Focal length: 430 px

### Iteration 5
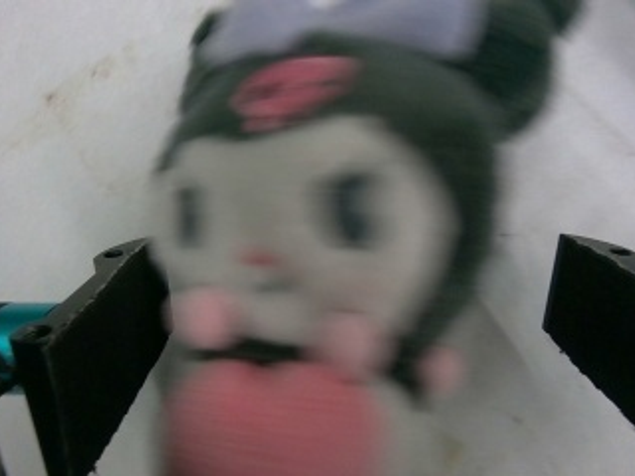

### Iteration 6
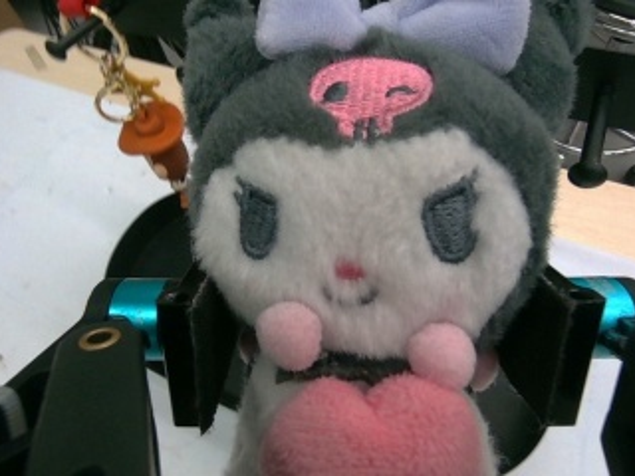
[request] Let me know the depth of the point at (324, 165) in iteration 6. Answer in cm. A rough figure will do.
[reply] The camera is 5 cm from the point at (324, 165) in iteration 6.
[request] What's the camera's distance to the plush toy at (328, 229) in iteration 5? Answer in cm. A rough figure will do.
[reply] Around 6 cm.

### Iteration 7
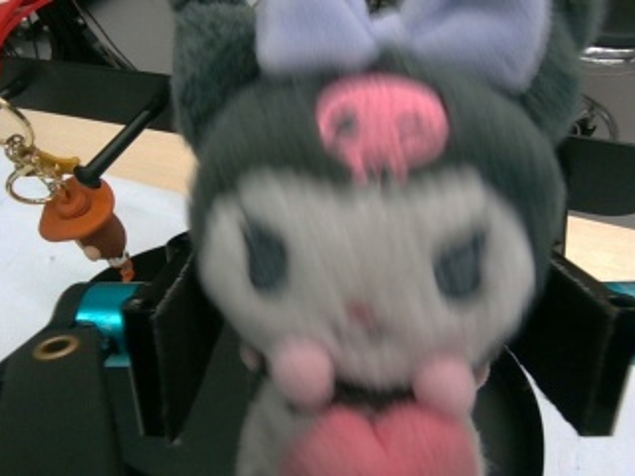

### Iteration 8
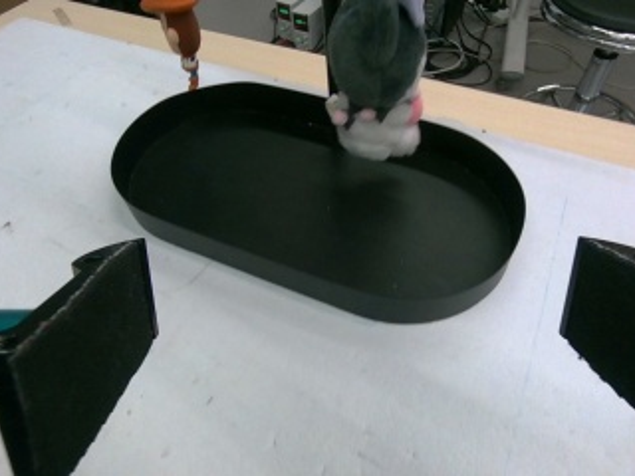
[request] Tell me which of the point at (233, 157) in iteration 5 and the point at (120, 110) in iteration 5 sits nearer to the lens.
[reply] It's the point at (233, 157) in iteration 5.
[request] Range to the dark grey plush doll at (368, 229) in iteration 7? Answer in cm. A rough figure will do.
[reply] 5 cm.
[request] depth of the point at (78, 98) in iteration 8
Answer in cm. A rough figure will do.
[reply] Close to 42 cm.
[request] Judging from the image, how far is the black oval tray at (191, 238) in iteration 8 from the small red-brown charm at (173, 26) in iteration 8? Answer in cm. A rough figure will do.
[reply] ~14 cm
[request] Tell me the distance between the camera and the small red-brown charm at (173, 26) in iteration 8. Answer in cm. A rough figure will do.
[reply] That's 28 cm.
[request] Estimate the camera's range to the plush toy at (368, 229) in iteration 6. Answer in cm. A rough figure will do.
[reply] Roughly 5 cm.
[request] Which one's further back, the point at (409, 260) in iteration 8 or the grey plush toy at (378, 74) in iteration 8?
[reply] The point at (409, 260) in iteration 8.
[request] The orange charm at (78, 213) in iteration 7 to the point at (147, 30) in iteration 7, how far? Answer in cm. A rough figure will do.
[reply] Around 172 cm, point to point.
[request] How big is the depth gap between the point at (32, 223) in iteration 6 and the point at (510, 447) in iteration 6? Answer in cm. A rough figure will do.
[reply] It's 13 cm deeper.
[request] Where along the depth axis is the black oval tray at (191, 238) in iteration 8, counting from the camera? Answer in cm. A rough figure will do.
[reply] 28 cm.
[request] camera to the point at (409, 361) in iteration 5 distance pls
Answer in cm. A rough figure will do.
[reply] 6 cm from the camera.
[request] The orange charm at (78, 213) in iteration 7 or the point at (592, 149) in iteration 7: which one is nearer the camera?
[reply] The point at (592, 149) in iteration 7.
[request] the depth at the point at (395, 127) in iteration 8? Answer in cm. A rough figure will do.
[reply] Around 27 cm.
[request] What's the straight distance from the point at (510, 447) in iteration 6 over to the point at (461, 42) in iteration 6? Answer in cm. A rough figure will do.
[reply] 24 cm or so.
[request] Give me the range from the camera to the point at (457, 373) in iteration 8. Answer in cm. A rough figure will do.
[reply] It's about 23 cm away.
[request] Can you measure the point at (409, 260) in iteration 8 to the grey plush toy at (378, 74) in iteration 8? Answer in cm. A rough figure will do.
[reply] It comes to 12 cm.
